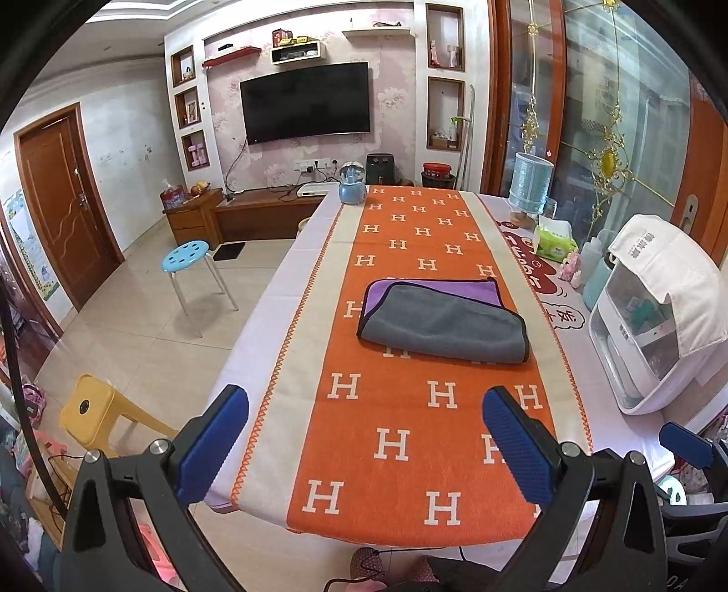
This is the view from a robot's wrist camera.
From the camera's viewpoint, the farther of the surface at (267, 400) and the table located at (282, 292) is the table located at (282, 292).
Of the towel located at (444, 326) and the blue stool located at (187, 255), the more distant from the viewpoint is the blue stool.
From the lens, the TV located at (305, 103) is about 1811 millimeters away.
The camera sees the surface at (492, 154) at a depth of 1468 millimeters.
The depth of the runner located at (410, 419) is 372 millimeters.
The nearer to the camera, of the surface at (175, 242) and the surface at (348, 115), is the surface at (348, 115).
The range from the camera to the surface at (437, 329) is 479 millimeters.
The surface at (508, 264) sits 657 millimeters from the camera.
